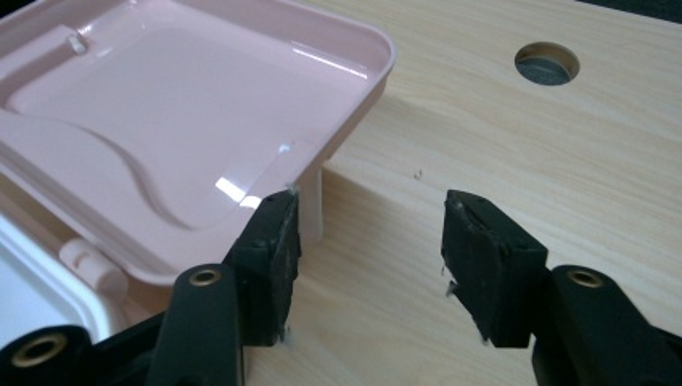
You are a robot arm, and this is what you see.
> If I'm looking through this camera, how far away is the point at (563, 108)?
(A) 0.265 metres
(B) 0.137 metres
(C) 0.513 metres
A
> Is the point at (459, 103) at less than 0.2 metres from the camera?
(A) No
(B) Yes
A
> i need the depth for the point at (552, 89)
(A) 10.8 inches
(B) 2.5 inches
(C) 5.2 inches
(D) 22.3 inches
A
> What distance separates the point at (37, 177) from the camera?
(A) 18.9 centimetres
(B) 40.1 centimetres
A
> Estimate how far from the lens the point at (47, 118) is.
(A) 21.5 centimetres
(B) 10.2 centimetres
A
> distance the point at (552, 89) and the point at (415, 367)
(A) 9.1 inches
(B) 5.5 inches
A
